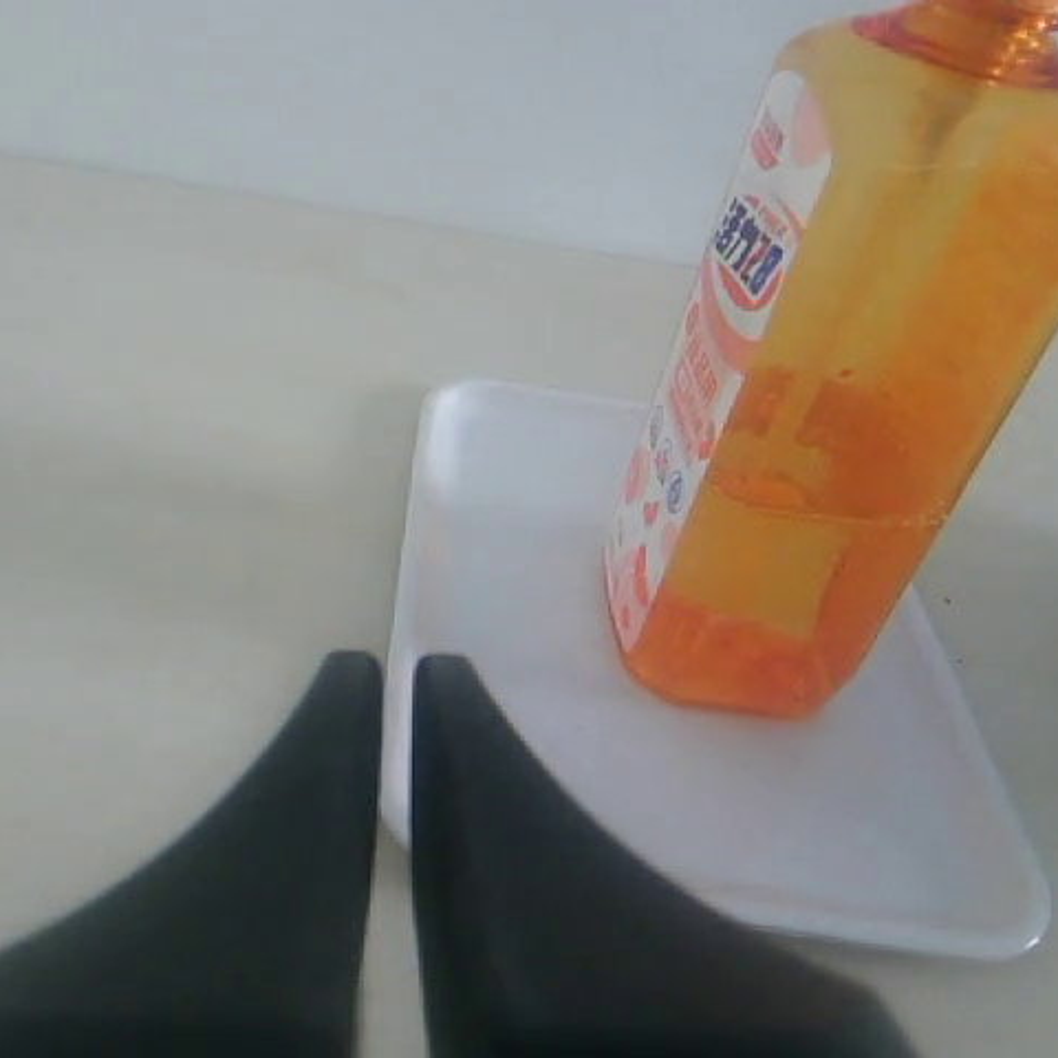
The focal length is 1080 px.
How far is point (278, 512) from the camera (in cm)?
43.3
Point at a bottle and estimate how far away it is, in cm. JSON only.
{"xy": [915, 221], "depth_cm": 26.3}
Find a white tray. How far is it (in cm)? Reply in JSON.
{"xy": [862, 825], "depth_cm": 34.2}
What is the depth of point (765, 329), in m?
0.290
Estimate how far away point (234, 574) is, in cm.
40.0
